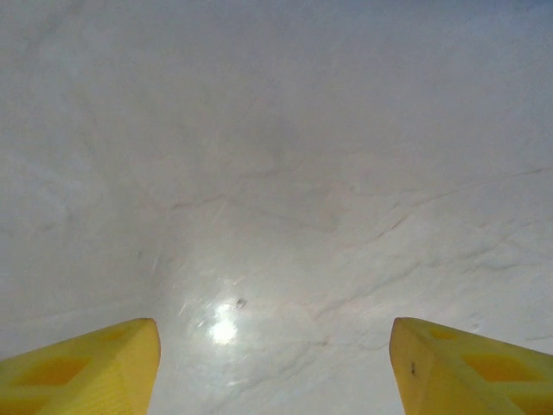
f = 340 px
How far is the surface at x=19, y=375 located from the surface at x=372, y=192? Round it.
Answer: 16 cm.
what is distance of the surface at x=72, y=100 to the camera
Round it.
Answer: 17 cm.
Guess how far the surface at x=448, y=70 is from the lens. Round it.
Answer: 17 cm.
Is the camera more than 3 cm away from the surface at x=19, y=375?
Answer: Yes.
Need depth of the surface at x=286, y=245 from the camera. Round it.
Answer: 18 cm.
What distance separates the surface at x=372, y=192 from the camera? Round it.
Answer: 18 cm.
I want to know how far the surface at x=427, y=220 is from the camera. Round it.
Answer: 18 cm.
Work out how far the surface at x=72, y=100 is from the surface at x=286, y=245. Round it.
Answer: 13 cm.
